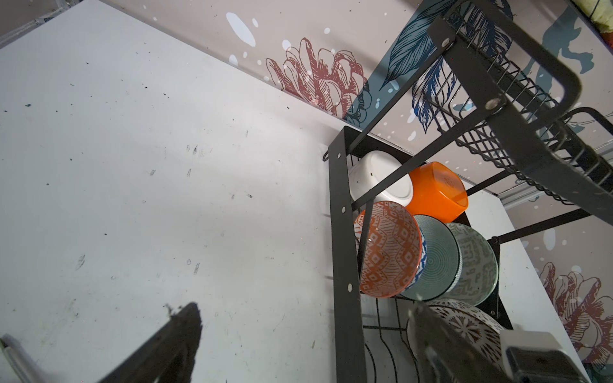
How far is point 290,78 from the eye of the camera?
19.14 inches

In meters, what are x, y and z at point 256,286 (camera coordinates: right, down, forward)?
(-0.060, 0.105, 0.261)

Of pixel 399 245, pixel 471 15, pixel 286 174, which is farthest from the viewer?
pixel 471 15

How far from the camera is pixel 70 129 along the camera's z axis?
0.812 ft

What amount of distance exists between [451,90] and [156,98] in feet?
1.946

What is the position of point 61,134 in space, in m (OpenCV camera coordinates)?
(-0.277, -0.060, 0.241)

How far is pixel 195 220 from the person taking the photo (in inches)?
10.39

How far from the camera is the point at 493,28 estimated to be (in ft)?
1.336

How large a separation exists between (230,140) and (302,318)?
25.9cm

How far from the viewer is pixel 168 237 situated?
0.243 metres

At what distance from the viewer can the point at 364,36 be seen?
0.426m

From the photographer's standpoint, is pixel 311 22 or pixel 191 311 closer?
pixel 191 311

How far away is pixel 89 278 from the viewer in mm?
199

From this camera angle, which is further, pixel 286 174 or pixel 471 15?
pixel 471 15

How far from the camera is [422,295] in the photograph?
0.288 metres

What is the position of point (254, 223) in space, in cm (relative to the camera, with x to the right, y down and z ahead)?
(-7.1, 4.1, 29.7)

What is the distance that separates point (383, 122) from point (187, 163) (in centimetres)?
47.5

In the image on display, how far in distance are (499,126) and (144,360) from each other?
22.8cm

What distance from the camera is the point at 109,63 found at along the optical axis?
309 mm

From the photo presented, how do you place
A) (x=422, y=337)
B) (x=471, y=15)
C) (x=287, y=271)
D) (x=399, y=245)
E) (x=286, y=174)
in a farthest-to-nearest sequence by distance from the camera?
(x=471, y=15) > (x=286, y=174) > (x=399, y=245) > (x=287, y=271) > (x=422, y=337)

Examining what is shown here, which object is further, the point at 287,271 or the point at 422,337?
the point at 287,271

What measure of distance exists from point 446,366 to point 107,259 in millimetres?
278

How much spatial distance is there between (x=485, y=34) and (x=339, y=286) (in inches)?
20.33
